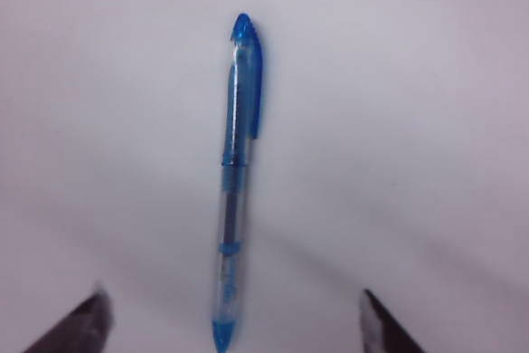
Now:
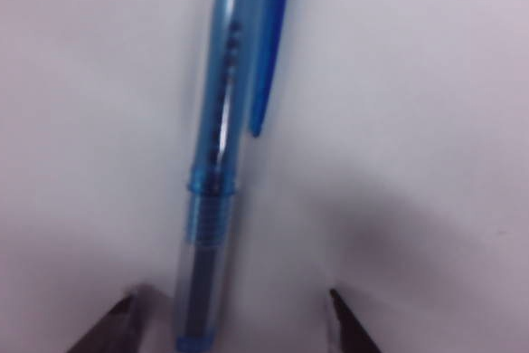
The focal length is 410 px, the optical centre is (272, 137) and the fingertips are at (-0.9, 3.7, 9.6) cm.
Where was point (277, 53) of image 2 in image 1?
[260, 98]
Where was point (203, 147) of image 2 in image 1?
[226, 143]
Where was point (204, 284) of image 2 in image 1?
[231, 217]
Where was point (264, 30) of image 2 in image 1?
[254, 89]
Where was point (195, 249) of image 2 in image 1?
[226, 194]
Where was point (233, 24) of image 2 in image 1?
[238, 86]
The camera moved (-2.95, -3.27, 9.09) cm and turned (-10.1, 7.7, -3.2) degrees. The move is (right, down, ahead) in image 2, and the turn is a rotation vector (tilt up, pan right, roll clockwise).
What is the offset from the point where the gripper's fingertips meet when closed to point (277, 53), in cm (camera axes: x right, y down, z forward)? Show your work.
Match in image 1: (260, 98)
Lens distortion: small
With the camera's turn undone = (260, 98) rotated by (10.1, -7.7, 3.2) degrees = (207, 20)
Shift in x = 207 - 277 = -70 px
Pixels from centre = 207 - 272 = -65 px
Depth = (focal length * move right - pixels from centre * move ahead) / shift = (410 * (-2.95) - (-65) * 9.09) / (-70) = (-1209.5 - (-590.85)) / (-70) = -618.65 / (-70) = 8.8 cm
Right of the camera = (x - centre x) * depth / focal length = (277 - 272) * 8.8 / 410 = 0.1 cm
Down from the camera = (y - centre y) * depth / focal length = (53 - 137) * 8.8 / 410 = -1.8 cm
Offset = (right, down, depth) - fingertips = (0.1, -1.8, 8.8) - (-0.9, 3.7, 9.6) = (1.0, -5.5, -0.8) cm
Between the fingers? no
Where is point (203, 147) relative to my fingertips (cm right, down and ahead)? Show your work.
Match in image 1: (226, 143)
Lens distortion: small
With the camera's turn undone = (226, 143) rotated by (10.1, -7.7, 3.2) degrees = (170, 65)
Shift in y = 65 - 147 = -82 px
Pixels from centre = 65 - 137 = -72 px
Depth = (focal length * move down - pixels from centre * move ahead) / shift = (410 * (-3.27) - (-72) * 9.09) / (-82) = (-1340.7 - (-654.48)) / (-82) = -686.22 / (-82) = 8.4 cm
Right of the camera = (x - centre x) * depth / focal length = (203 - 272) * 8.4 / 410 = -1.4 cm
Down from the camera = (y - centre y) * depth / focal length = (147 - 137) * 8.4 / 410 = 0.2 cm
Offset = (right, down, depth) - fingertips = (-1.4, 0.2, 8.4) - (-0.9, 3.7, 9.6) = (-0.5, -3.5, -1.2) cm
Between the fingers? no
